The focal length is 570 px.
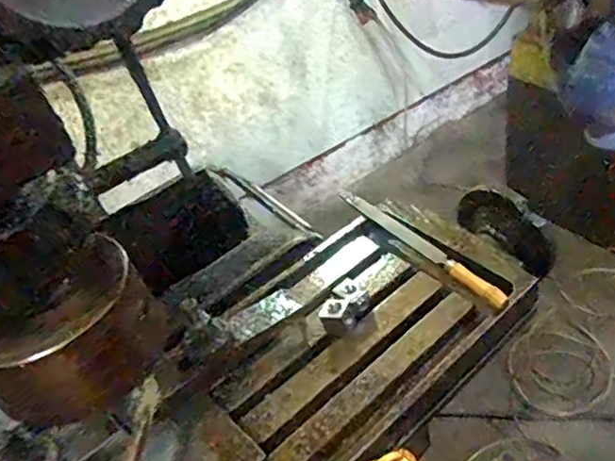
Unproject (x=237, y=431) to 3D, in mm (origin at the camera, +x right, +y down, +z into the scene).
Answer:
(-60, 180, 529)

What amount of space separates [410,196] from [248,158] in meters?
0.626

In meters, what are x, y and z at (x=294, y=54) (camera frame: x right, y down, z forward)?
(-0.030, -0.547, 1.846)

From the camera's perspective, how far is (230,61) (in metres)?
1.777

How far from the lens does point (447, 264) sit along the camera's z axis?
62.9cm

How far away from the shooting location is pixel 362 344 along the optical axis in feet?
1.939

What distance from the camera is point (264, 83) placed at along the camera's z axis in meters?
1.868

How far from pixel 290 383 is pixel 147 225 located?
0.237 m

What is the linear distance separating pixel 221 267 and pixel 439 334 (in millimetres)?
265

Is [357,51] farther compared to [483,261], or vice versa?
[357,51]

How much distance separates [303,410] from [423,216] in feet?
0.958

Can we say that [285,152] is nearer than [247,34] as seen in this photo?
No

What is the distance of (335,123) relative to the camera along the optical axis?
2.120 m

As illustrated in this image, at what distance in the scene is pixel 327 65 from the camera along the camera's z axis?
1.934m

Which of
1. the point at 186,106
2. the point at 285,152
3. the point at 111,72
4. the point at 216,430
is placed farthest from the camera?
the point at 285,152

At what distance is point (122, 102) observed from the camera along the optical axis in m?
1.637

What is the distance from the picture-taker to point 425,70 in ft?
7.420

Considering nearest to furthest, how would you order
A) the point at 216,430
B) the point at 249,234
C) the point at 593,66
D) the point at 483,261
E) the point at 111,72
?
the point at 593,66, the point at 216,430, the point at 483,261, the point at 249,234, the point at 111,72

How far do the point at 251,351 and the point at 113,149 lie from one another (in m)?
1.166

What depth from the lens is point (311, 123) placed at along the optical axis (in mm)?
2070

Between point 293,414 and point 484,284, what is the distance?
0.233 metres

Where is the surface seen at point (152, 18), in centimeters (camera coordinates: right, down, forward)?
(-37.6, -53.3, 157.3)

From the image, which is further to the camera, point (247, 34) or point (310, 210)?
point (310, 210)
